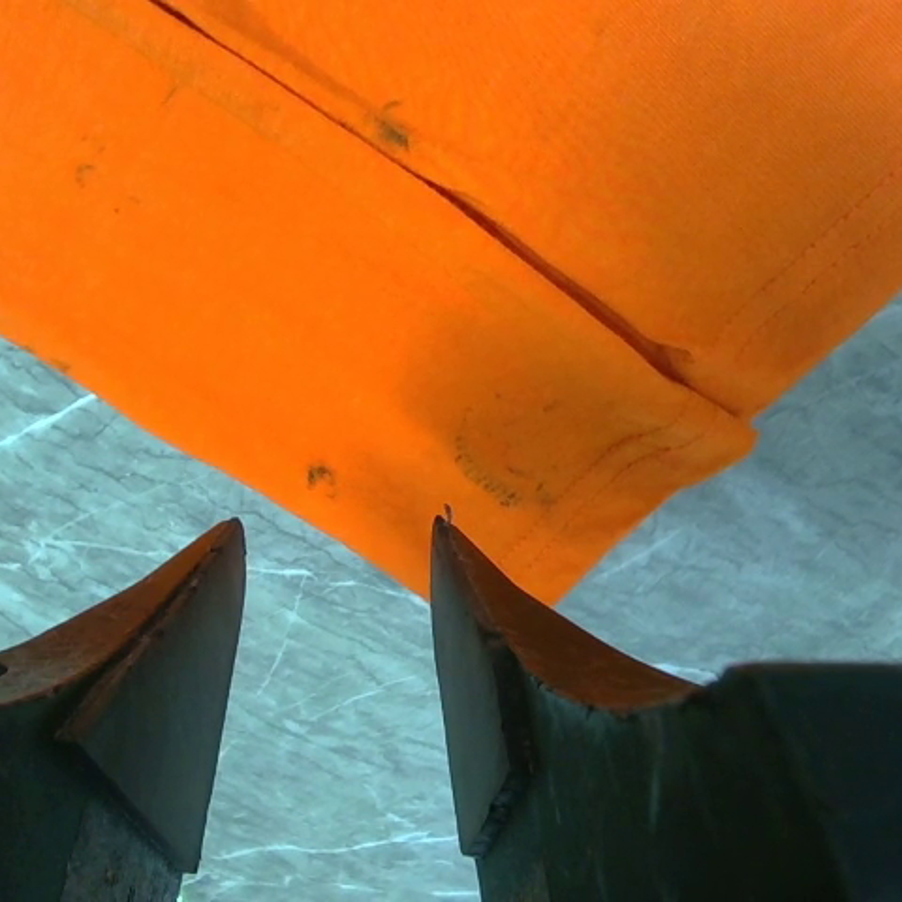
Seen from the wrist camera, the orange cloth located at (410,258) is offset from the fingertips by 16 millimeters to the right.
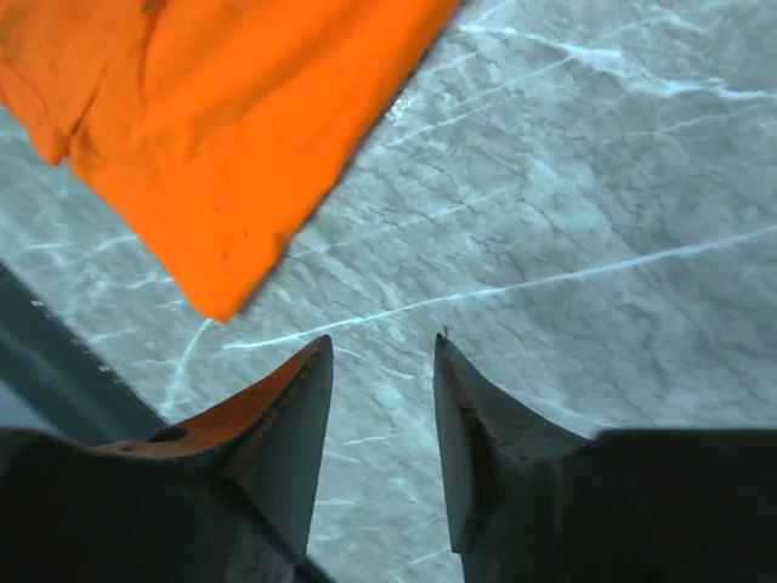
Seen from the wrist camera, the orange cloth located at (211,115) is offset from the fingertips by 79 millimeters to the left.
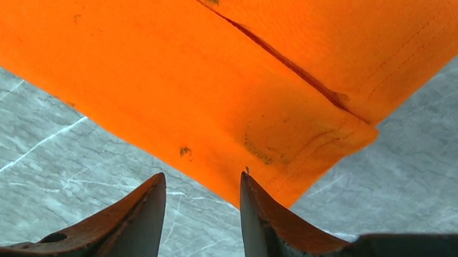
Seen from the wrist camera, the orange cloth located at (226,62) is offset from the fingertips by 12 millimeters to the right.
